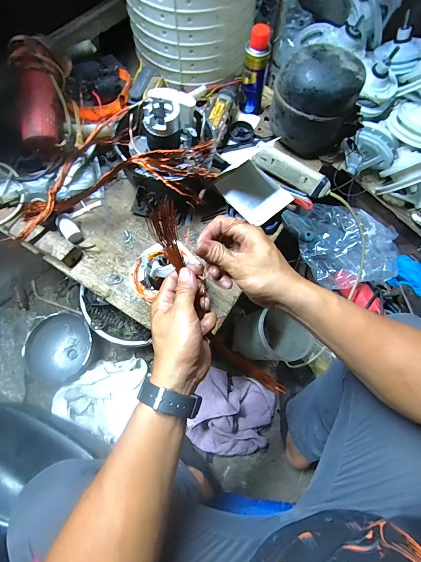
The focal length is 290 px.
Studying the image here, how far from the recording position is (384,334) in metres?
0.33

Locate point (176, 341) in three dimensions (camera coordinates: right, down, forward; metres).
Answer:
(-0.036, 0.062, 0.304)

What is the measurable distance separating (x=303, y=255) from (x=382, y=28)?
66.3cm

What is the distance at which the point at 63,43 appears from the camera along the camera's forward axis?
64.6cm

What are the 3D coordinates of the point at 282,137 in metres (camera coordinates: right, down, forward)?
(0.156, -0.308, 0.632)

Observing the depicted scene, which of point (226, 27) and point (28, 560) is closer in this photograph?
point (28, 560)

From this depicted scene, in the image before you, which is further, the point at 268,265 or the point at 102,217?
the point at 102,217

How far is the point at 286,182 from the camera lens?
2.059 feet

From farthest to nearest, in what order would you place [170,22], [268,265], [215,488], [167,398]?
[215,488] → [170,22] → [268,265] → [167,398]

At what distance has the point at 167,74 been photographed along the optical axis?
68.8 centimetres

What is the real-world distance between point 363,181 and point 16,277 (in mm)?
1051

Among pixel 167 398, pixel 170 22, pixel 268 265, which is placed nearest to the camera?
pixel 167 398

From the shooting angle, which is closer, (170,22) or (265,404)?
(170,22)

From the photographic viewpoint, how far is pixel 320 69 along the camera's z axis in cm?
51.8

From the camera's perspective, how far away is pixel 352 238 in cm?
71.7

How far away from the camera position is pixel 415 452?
38.3 centimetres

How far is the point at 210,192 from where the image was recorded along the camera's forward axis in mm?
601

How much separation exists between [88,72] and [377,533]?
88.5cm

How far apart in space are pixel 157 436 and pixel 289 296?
0.20m

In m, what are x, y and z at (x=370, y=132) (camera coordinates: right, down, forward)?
(0.411, -0.380, 0.753)

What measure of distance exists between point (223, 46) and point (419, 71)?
0.48m

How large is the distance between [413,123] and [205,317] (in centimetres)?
73.9

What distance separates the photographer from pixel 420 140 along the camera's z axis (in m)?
0.71
